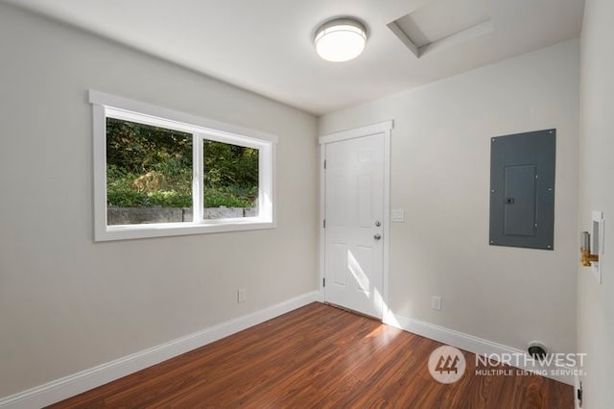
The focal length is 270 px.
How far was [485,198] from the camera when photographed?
7.39 feet

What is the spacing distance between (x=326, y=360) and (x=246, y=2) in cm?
256

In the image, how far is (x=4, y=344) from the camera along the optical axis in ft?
5.22

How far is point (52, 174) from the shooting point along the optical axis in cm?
174

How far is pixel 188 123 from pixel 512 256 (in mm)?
2854

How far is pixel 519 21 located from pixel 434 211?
148 centimetres

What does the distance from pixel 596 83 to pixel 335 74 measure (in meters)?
1.73

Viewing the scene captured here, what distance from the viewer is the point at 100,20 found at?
173cm

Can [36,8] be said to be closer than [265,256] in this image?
Yes

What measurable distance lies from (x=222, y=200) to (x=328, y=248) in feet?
4.78

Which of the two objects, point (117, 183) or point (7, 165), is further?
point (117, 183)

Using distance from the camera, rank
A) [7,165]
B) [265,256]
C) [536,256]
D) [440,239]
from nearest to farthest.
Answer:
1. [7,165]
2. [536,256]
3. [440,239]
4. [265,256]

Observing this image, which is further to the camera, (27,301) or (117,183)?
(117,183)

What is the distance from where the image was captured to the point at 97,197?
6.22ft

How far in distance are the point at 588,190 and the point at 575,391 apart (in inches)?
55.6

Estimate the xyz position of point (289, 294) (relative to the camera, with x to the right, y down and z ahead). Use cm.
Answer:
(-21, 106, 325)

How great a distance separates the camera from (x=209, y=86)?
8.19ft

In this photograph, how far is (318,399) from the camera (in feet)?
5.85

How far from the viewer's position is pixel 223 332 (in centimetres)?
259

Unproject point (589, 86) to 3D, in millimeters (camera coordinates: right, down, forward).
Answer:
(1350, -561, 1309)

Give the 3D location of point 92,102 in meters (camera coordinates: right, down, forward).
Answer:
(-1.46, -0.69, 1.86)

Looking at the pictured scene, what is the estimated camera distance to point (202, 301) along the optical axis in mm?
2471

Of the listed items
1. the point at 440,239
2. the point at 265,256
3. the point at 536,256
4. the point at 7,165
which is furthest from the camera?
the point at 265,256
